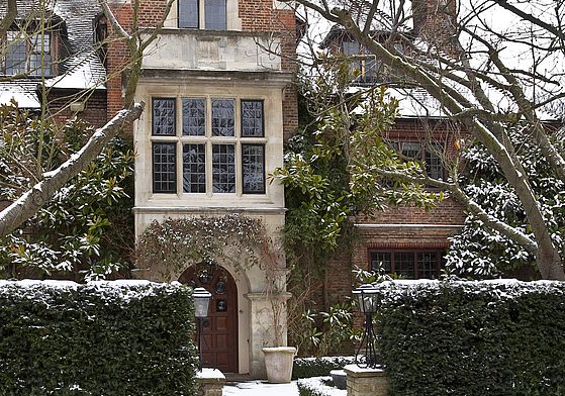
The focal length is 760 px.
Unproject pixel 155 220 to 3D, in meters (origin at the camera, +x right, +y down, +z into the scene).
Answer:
(-2.61, 0.47, 15.57)

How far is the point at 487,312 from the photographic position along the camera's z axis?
846 centimetres

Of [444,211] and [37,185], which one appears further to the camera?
[444,211]

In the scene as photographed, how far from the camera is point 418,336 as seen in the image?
8.44 metres

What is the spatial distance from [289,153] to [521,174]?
719cm

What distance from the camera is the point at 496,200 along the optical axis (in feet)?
58.2

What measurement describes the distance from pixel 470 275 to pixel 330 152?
4.36 m

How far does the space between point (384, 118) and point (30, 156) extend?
7327 millimetres

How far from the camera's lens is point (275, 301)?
16.0 metres

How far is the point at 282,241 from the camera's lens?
1616 centimetres

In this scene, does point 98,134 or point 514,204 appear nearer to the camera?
point 98,134

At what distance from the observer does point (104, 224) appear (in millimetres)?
15582

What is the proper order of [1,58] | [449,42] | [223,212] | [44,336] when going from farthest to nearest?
[223,212]
[449,42]
[1,58]
[44,336]

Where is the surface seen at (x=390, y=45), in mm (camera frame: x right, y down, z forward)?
(1430, -2014, 10286)

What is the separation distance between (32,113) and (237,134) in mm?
4516

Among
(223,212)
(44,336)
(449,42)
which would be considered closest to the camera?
(44,336)

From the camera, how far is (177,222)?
1563 cm

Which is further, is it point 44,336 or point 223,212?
point 223,212

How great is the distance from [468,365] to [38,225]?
10454mm

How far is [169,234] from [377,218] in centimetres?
514

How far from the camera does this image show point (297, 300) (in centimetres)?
1656

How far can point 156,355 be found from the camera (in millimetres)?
7852

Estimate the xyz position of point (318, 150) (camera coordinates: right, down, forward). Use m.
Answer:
(0.80, -1.05, 16.91)
